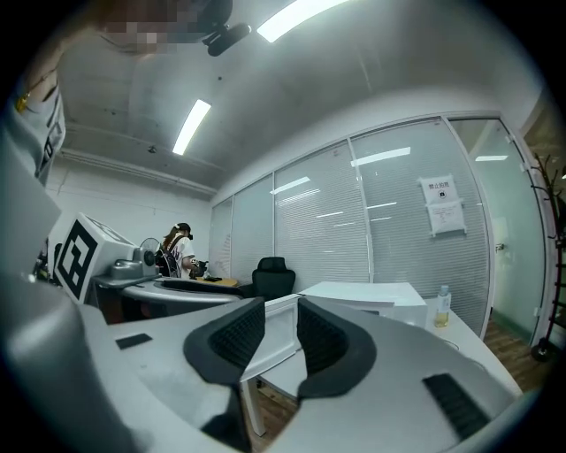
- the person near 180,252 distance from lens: 0.993 metres
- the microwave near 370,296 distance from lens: 0.381 metres
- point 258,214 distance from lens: 1.908 metres
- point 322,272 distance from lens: 1.232 metres
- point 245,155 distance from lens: 2.413 metres
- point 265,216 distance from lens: 1.809 metres
